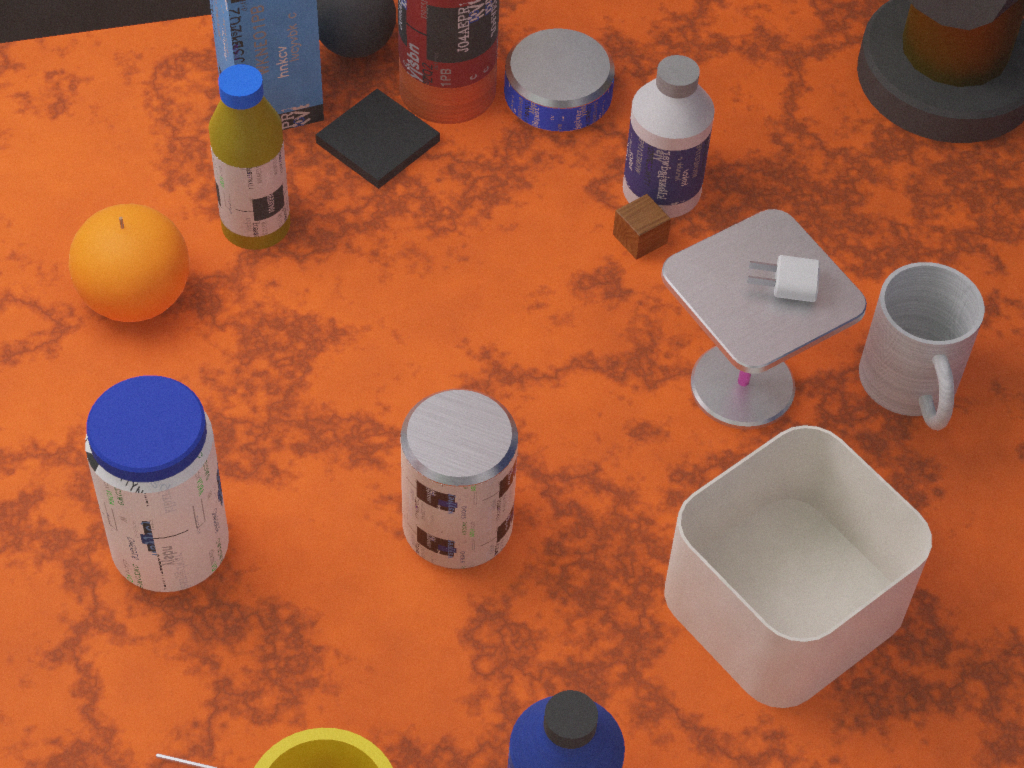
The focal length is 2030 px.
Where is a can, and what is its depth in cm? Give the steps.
Location: (458, 477)
Opposite edges: (402, 478), (515, 478)
Size in the image = 515 - 402 = 113 px
True size ~ 7.1 cm
Distance from the camera = focal length * true size / size in the image = 2030 * 7.1 / 113 = 127.5 cm
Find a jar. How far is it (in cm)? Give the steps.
Location: (157, 482)
Opposite edges: (97, 498), (218, 468)
Size in the image = sqrt((218 - 97)**2 + (498 - 468)**2) = 125 px
True size ~ 7.6 cm
Distance from the camera = focal length * true size / size in the image = 2030 * 7.6 / 125 = 123.4 cm
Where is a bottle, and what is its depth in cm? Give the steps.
Location: (249, 162)
Opposite edges: (213, 160), (284, 153)
Size in the image = sqrt((284 - 213)**2 + (160 - 153)**2) = 71 px
True size ~ 5.0 cm
Distance from the camera = focal length * true size / size in the image = 2030 * 5.0 / 71 = 143.0 cm
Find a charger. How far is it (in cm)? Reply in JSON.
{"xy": [790, 277], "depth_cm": 132.5}
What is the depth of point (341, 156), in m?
1.542
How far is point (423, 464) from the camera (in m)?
1.259
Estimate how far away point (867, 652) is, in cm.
131.3
